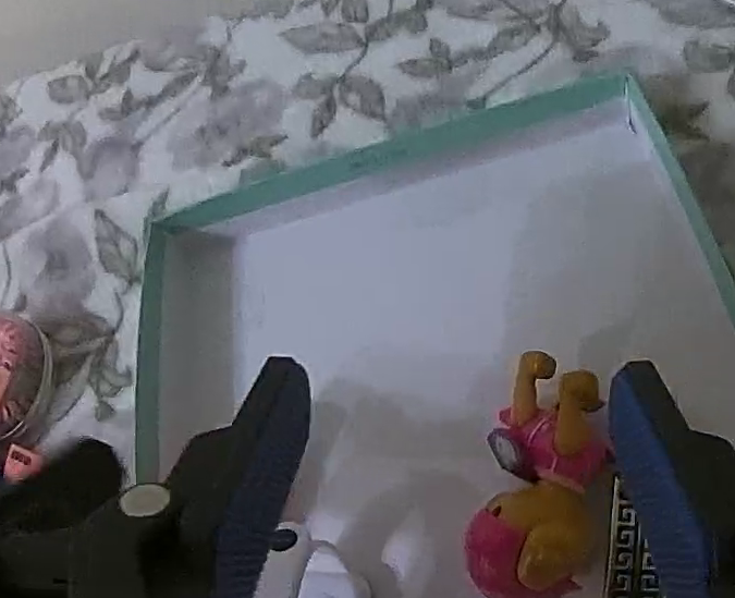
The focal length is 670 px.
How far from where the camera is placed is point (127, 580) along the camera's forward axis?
71 mm

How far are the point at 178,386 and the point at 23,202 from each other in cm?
21.6

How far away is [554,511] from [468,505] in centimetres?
5.3

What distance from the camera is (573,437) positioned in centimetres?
19.5

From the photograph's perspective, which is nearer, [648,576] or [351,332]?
[648,576]

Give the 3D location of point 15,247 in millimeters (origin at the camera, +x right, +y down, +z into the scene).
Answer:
(-222, -24, 380)

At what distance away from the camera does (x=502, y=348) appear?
9.94 inches

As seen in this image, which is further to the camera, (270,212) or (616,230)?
(270,212)

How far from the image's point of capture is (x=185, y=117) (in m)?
0.384

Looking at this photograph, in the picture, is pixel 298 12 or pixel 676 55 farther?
pixel 298 12

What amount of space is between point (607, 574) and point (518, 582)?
34mm

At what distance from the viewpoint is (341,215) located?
0.306 metres

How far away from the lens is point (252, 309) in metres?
0.301

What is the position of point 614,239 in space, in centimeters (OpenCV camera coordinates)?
(9.8, -2.2, 25.4)

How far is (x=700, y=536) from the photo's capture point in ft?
0.224

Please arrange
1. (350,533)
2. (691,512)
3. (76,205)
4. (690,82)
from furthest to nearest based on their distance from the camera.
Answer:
(76,205) > (690,82) > (350,533) > (691,512)

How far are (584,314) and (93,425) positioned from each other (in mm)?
233

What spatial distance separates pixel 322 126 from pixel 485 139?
0.318 ft

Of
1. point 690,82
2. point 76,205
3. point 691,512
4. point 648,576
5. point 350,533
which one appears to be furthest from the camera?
point 76,205

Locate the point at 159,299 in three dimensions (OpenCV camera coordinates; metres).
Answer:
(-0.095, 0.002, 0.297)

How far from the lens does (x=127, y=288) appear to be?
13.28 inches

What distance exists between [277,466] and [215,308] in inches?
8.40

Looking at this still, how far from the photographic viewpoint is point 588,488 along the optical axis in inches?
7.90
